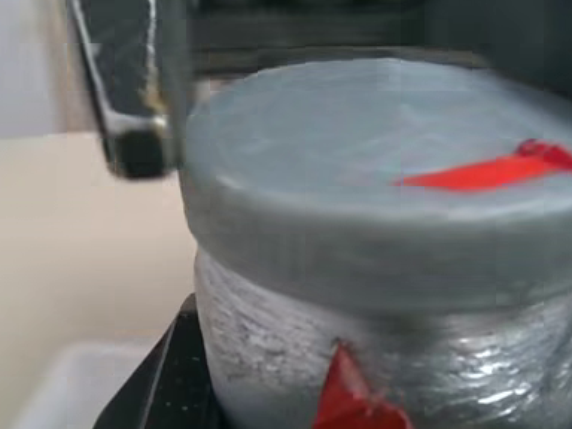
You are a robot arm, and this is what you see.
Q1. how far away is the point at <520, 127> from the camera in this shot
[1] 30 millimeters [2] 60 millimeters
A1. 2

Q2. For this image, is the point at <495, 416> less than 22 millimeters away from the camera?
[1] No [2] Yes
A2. 1

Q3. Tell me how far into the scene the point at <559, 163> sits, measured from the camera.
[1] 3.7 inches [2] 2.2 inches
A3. 2

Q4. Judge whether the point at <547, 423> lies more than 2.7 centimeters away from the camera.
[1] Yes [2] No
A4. 1

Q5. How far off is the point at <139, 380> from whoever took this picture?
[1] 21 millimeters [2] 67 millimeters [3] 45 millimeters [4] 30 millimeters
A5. 2

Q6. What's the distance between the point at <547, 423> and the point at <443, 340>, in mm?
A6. 17 millimeters

